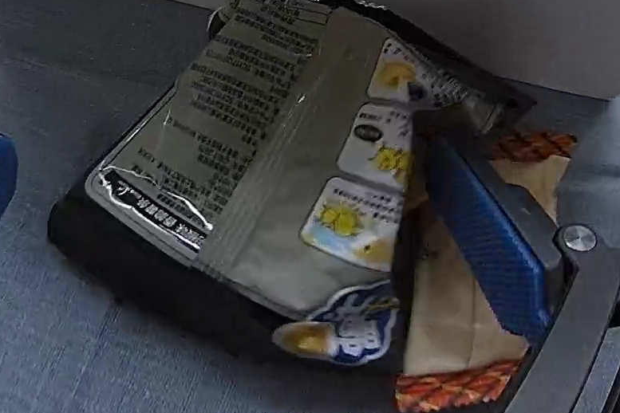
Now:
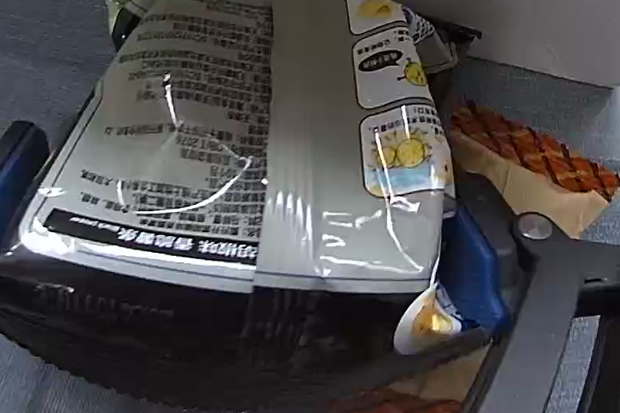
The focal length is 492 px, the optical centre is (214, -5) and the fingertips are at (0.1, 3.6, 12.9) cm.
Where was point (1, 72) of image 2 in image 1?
[61, 83]
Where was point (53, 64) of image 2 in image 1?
[109, 77]
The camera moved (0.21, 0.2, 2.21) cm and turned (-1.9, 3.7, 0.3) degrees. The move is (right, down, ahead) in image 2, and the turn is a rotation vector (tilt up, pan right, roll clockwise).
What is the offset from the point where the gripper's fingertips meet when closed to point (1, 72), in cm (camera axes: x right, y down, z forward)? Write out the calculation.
Same point in image 1: (61, 83)
Lens distortion: too large to triangulate
Estimated depth ≈ 14.6 cm
Right of the camera ≈ -6.8 cm
Down from the camera ≈ 2.5 cm
From the fingertips = (right, down, depth) - fingertips = (-6.8, 2.5, 14.6) - (0.1, 3.6, 12.9) = (-6.9, -1.1, 1.7) cm
Between the fingers? no
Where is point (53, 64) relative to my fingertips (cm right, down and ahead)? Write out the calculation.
Same point in image 1: (109, 77)
Lens distortion: too large to triangulate
Estimated depth ≈ 14.7 cm
Right of the camera ≈ -5.1 cm
Down from the camera ≈ 2.2 cm
From the fingertips = (right, down, depth) - fingertips = (-5.1, 2.2, 14.7) - (0.1, 3.6, 12.9) = (-5.2, -1.4, 1.8) cm
Between the fingers? no
